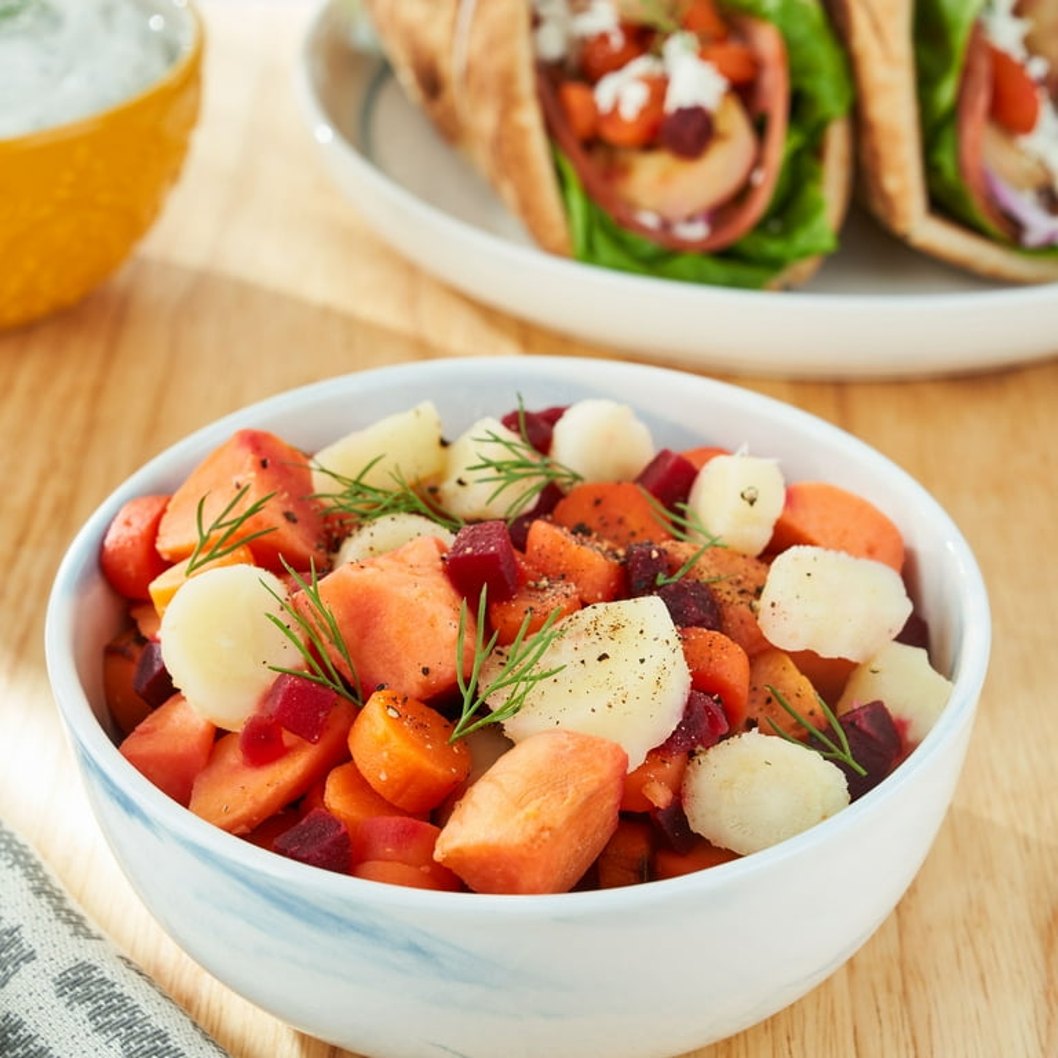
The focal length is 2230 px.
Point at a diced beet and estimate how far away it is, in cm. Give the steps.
Location: (869, 745)
Endpoints: (861, 796), (874, 701)
Size in pixels = sqrt((874 - 861)^2 + (796 - 701)^2) = 96 px
True size ≈ 1.6 cm
Depth = focal length * true size / size in pixels = 2230 * 1.6 / 96 = 37.2 cm
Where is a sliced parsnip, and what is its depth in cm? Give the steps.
Location: (606, 678)
Endpoints: (493, 708), (681, 656)
Size in pixels = sqrt((681 - 493)^2 + (708 - 656)^2) = 195 px
True size ≈ 3.1 cm
Depth = focal length * true size / size in pixels = 2230 * 3.1 / 195 = 35.5 cm
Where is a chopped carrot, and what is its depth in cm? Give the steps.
Location: (536, 814)
Endpoints: (459, 875), (621, 748)
Size in pixels = sqrt((621 - 459)^2 + (875 - 748)^2) = 206 px
True size ≈ 3.1 cm
Depth = focal length * true size / size in pixels = 2230 * 3.1 / 206 = 33.6 cm
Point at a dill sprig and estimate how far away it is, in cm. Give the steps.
Location: (509, 671)
Endpoints: (453, 741), (531, 613)
Size in pixels = sqrt((531 - 453)^2 + (741 - 613)^2) = 150 px
True size ≈ 2.4 cm
Depth = focal length * true size / size in pixels = 2230 * 2.4 / 150 = 35.7 cm
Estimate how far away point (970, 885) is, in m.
0.414
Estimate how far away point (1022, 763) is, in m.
0.443
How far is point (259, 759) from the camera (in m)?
0.359
